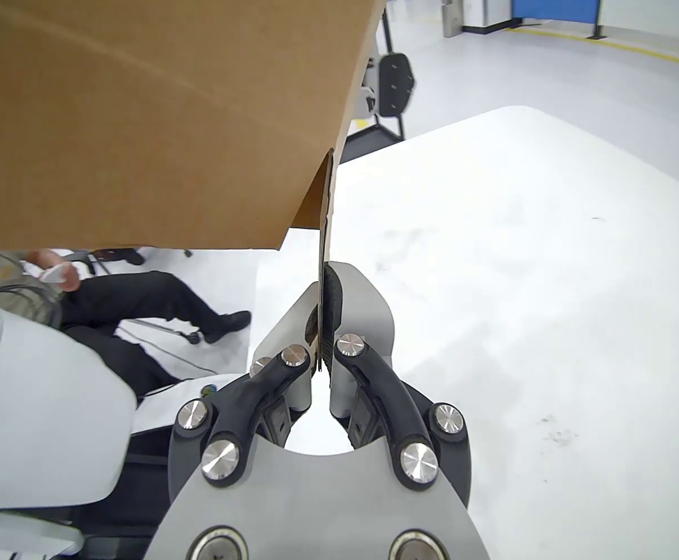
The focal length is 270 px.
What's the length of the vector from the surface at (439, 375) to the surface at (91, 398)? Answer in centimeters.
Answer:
About 39.0 centimeters, straight-line.
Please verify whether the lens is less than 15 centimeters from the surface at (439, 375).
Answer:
nope
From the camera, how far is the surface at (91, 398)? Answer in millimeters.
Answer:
Around 294 millimeters.
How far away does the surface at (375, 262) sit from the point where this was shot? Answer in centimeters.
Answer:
Roughly 38.1 centimeters from the viewpoint.
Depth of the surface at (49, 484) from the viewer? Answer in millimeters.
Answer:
Depth: 227 millimeters.
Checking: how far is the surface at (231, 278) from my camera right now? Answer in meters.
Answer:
I'd say 1.499 meters.
